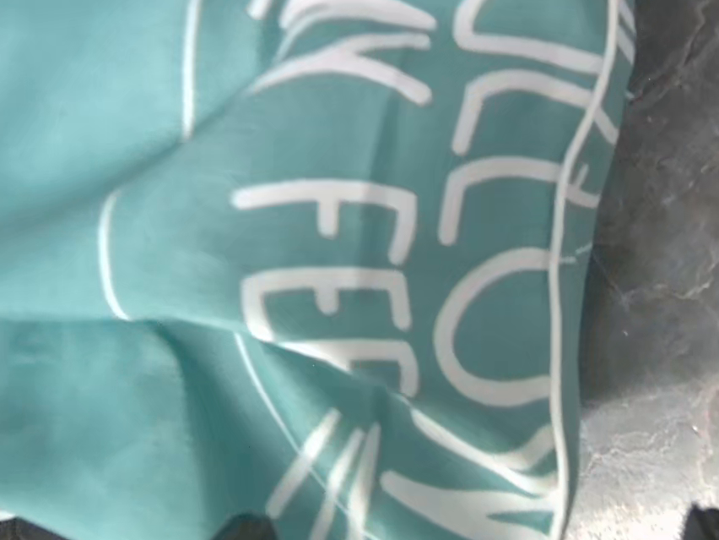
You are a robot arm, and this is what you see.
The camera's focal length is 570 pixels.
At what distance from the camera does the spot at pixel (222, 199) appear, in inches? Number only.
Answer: 4.6
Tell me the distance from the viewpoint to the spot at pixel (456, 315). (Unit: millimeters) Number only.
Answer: 121
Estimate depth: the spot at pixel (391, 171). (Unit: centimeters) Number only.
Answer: 11.7
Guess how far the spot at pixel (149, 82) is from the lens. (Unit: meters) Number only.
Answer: 0.129
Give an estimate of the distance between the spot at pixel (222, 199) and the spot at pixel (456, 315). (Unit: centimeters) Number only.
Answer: 5.2
